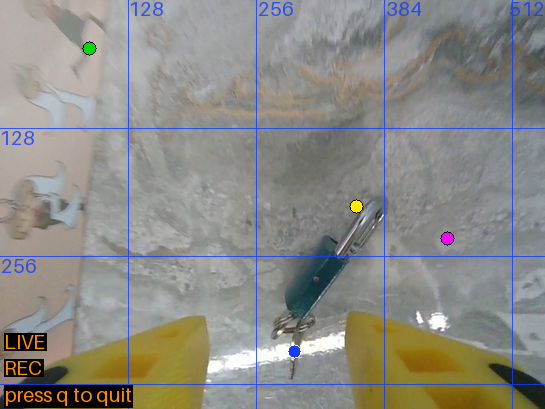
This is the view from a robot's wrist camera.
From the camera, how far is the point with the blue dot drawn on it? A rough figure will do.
14 cm or so.
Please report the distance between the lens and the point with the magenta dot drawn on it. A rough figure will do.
Looks like 12 cm.
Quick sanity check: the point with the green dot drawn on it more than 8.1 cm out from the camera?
Yep
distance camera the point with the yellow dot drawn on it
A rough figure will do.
It's 13 cm away.
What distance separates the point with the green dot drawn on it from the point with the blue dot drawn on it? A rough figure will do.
It's about 14 cm.
